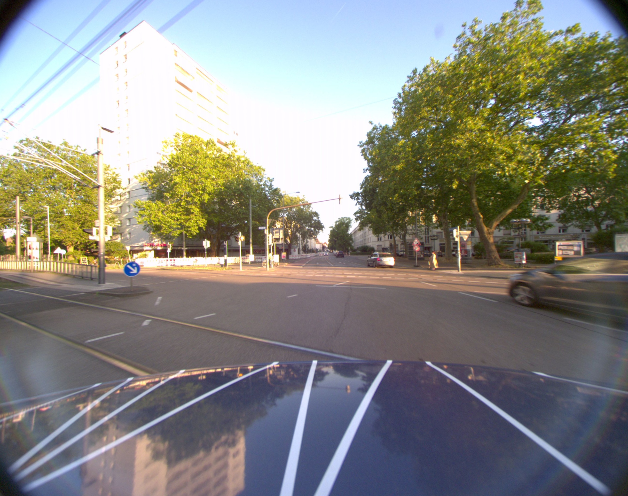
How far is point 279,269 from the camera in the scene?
71.5 ft

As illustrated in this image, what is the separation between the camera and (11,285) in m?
12.9

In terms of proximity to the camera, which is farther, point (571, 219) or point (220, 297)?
point (571, 219)

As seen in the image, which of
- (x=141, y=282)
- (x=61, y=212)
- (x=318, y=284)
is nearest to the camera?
(x=318, y=284)

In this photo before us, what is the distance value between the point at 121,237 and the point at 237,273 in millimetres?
44140

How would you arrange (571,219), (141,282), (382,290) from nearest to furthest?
(382,290) → (141,282) → (571,219)

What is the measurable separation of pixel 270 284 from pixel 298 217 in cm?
4740

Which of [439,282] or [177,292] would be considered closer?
[177,292]

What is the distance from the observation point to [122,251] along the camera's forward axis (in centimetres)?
3691

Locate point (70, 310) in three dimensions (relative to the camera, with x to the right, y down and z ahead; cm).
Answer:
(-759, 187, 684)

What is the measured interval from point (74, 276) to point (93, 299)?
1076 cm

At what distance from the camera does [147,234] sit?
42.0m

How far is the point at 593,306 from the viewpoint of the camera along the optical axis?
4283 mm

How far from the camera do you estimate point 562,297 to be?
480cm

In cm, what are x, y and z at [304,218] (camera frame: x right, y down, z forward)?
(-272, -793, 5467)

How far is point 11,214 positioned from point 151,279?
156 ft

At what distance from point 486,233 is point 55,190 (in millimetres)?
61256

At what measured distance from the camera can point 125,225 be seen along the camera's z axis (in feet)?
148

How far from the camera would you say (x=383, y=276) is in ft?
47.7

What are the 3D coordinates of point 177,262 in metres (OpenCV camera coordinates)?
(-21.71, 1.84, 34.72)

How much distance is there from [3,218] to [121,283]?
50.0m

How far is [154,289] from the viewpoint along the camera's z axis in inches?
419

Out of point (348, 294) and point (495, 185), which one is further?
point (495, 185)
